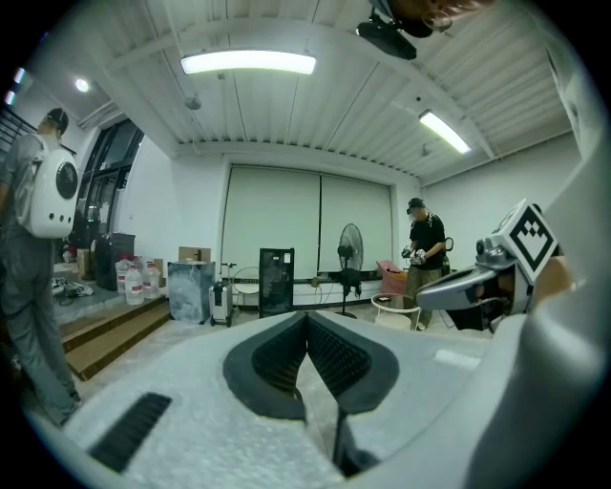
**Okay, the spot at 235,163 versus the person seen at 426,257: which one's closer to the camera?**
Between the person seen at 426,257 and the spot at 235,163, the nearer to the camera turns out to be the person seen at 426,257.

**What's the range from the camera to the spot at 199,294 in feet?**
The distance from the camera to the spot at 199,294 comes out to 5 feet.

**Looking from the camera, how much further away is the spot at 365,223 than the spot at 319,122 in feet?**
Along the viewing axis, the spot at 365,223 lies beyond the spot at 319,122 by 4 feet.

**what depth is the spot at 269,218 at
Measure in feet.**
The spot at 269,218 lies at roughly 8 feet from the camera.

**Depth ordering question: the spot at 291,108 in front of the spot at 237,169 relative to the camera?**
Yes.

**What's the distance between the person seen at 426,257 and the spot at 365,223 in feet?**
The direct distance between the person seen at 426,257 and the spot at 365,223 works out to 6 feet.

